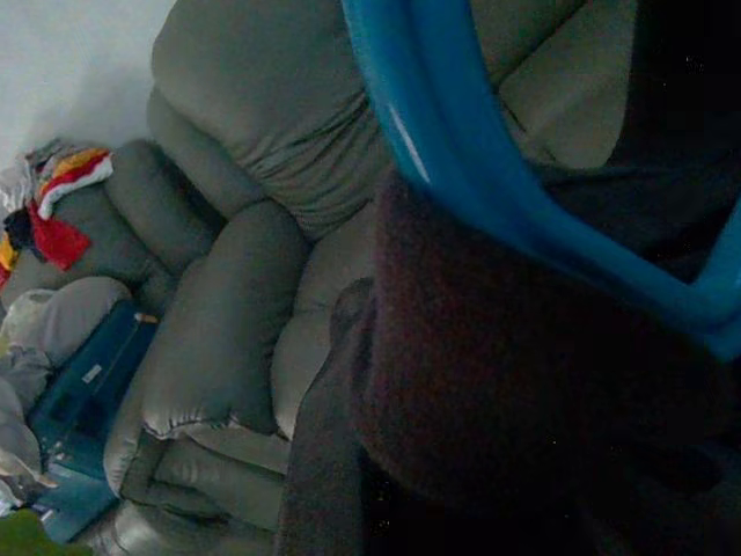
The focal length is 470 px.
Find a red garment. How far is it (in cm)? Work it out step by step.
Pixel: (63, 243)
Endpoints: (40, 251), (61, 222)
Size in the image = sqrt((61 - 40)**2 + (251 - 222)**2) = 36 px
Real size ~ 9.3 cm
Distance = focal length * real size / size in the image = 470 * 9.3 / 36 = 121.4 cm
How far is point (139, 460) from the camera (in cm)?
81.3
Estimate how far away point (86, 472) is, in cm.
94.4
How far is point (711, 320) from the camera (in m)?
0.065
